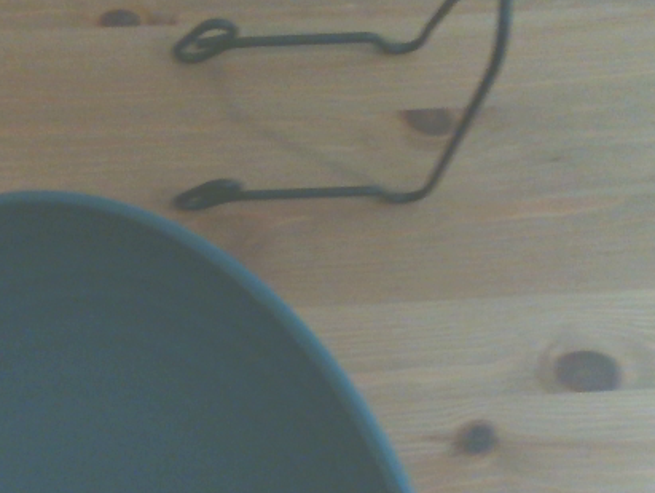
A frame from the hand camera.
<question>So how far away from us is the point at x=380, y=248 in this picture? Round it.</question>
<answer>approximately 46 cm</answer>
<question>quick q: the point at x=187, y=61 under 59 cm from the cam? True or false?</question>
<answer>true</answer>
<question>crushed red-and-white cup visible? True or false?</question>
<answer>false</answer>
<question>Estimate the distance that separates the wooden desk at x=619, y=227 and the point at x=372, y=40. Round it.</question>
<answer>approximately 15 cm</answer>
